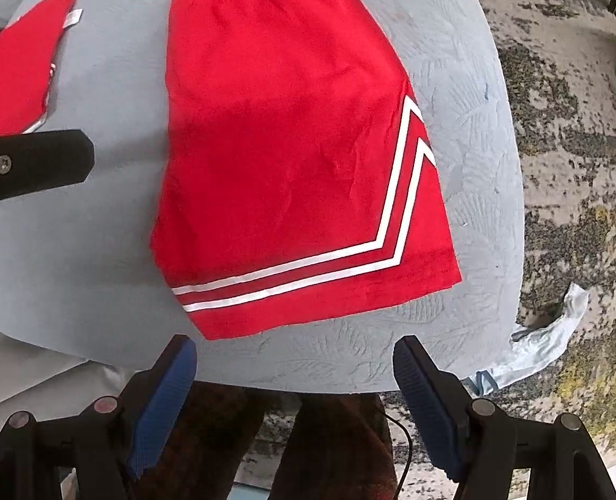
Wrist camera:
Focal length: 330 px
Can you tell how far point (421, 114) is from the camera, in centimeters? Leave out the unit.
20.8
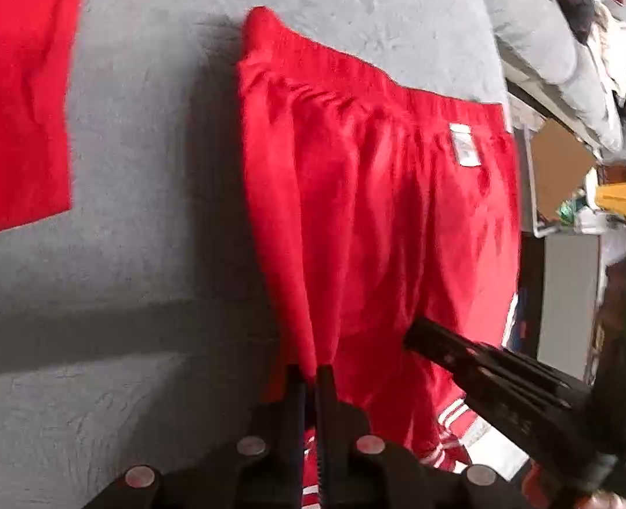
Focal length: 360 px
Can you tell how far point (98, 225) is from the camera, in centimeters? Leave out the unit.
10.6
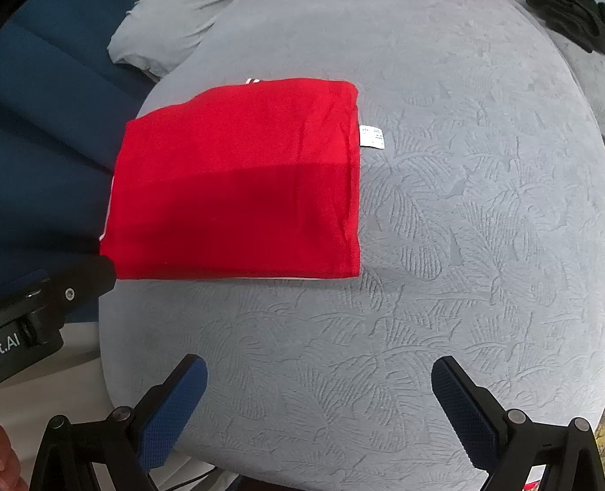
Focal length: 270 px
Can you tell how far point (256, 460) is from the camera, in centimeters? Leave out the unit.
21.2
